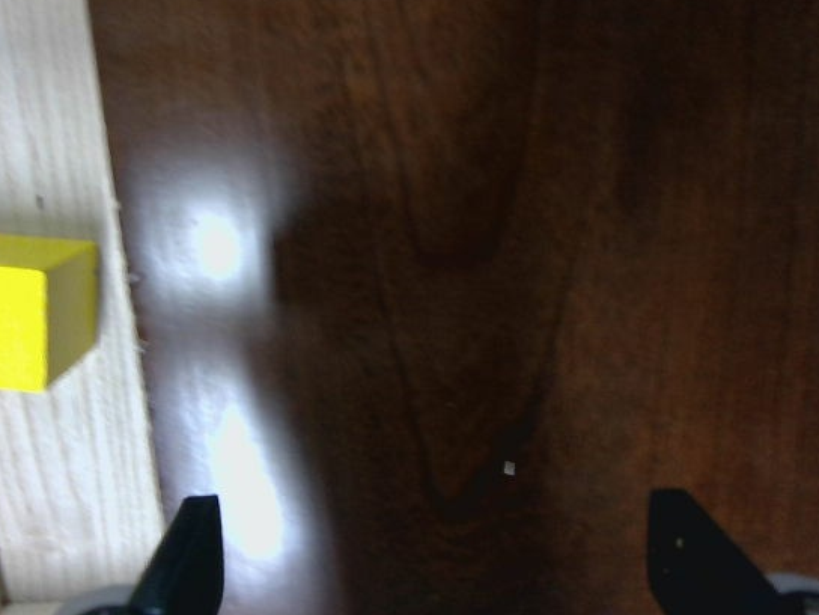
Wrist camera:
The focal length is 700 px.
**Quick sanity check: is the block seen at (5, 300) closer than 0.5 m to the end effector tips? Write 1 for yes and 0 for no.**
1

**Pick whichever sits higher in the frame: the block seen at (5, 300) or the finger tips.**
the block seen at (5, 300)

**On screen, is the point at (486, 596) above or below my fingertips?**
below

